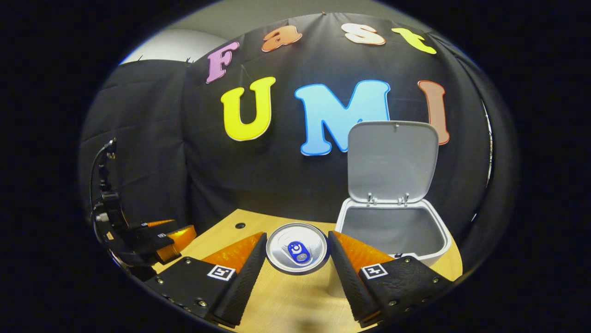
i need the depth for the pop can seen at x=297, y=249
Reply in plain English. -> Measured from the camera, the pop can seen at x=297, y=249 is 11.1 centimeters away.
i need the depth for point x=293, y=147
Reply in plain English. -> Measured from the camera, point x=293, y=147 is 54.7 centimeters away.
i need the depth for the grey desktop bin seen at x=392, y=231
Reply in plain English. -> Measured from the camera, the grey desktop bin seen at x=392, y=231 is 28.3 centimeters away.
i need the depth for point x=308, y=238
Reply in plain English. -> Measured from the camera, point x=308, y=238 is 11.9 centimeters away.
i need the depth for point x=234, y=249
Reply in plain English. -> Measured from the camera, point x=234, y=249 is 9.6 centimeters away.
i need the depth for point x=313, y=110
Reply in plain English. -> Measured from the camera, point x=313, y=110 is 47.1 centimeters away.
